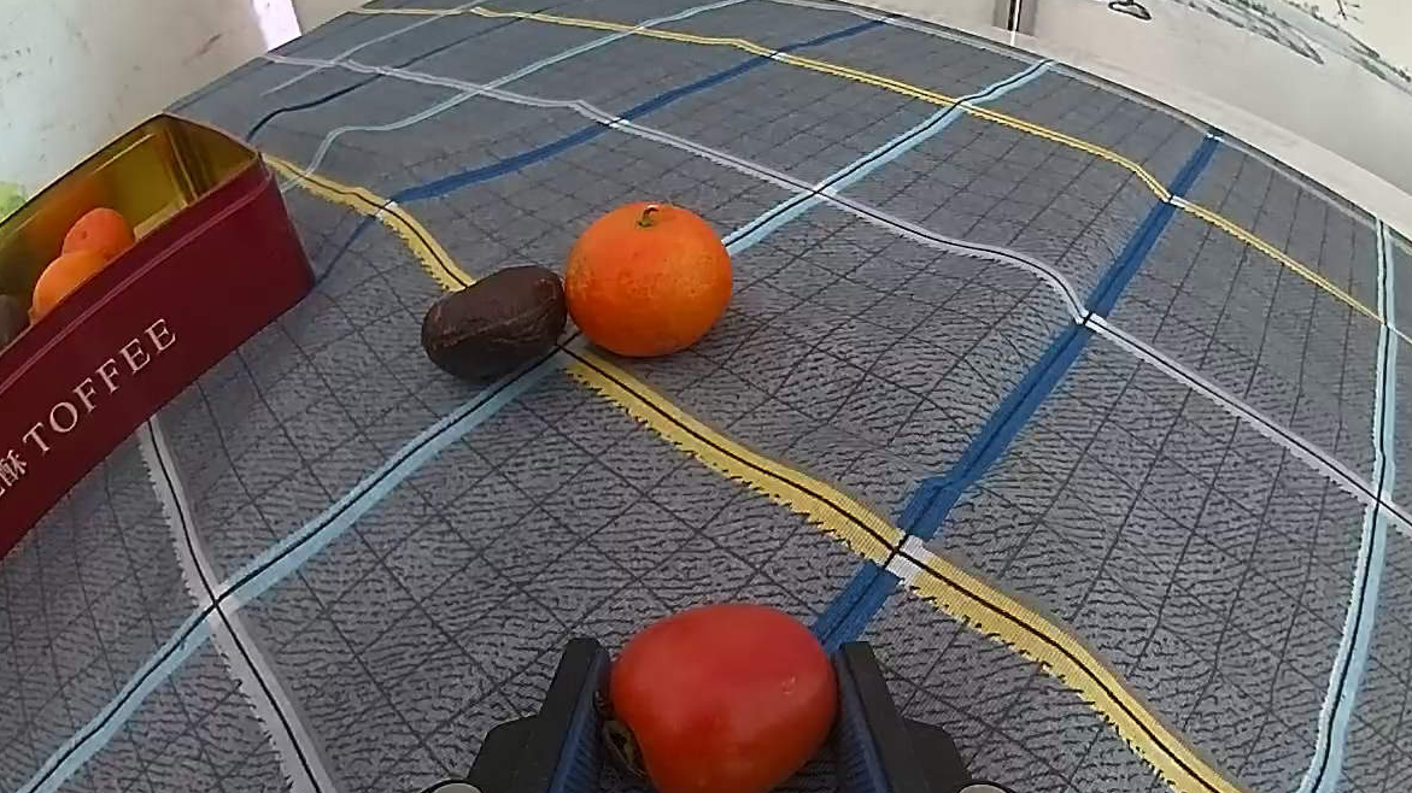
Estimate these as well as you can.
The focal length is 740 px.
(1) If the red tomato-like fruit located at (727, 697) and the dark fruit located at (480, 333) were packed into a tray keeping their left-to-right order from the photo, which end would the dark fruit located at (480, 333) go in, left or right?
Solution: left
(2) If you trim the photo inward from its left edge, which gets cut off first, the dark fruit located at (480, 333) or the red tomato-like fruit located at (727, 697)?
Solution: the dark fruit
(3) Which of the red tomato-like fruit located at (727, 697) or the dark fruit located at (480, 333) would a wiper moving upward from the image's bottom border reach sooner?
Solution: the red tomato-like fruit
